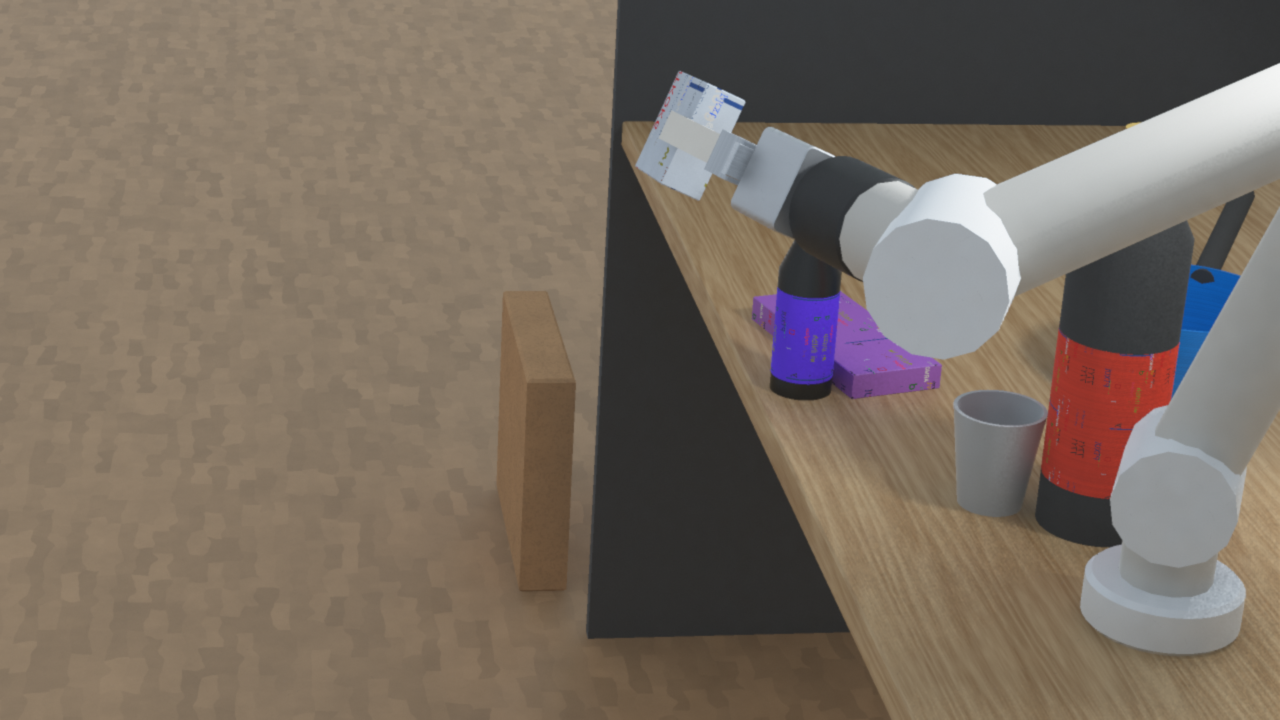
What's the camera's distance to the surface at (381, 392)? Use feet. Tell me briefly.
About 12.1 ft from the camera.
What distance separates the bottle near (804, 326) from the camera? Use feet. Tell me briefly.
Maybe 6.5 ft.
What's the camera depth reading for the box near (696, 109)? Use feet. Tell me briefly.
Around 5.3 ft.
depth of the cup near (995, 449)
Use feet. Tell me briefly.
Around 5.9 ft.
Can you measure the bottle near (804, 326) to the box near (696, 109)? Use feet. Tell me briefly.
Best guess: 1.3 ft.
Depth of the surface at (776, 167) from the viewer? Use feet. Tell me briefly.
Around 4.9 ft.
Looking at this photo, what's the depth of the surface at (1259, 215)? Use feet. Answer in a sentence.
It's 8.4 ft away.
